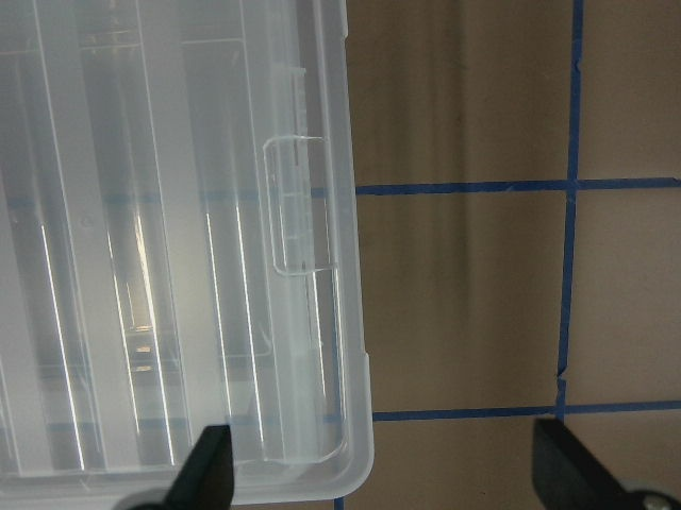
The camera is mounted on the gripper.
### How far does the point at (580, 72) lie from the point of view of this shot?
I'd estimate 47.6 centimetres.

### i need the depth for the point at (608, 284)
Roughly 51.1 centimetres.

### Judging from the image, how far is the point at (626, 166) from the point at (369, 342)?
About 31.5 centimetres apart.

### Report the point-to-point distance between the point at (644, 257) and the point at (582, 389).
About 15.4 centimetres, straight-line.

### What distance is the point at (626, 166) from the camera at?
About 49.2 centimetres.

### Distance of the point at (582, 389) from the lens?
52.9 centimetres, roughly.

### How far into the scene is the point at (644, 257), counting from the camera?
Close to 50.7 centimetres.

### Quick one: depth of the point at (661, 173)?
It's about 49.3 centimetres away.

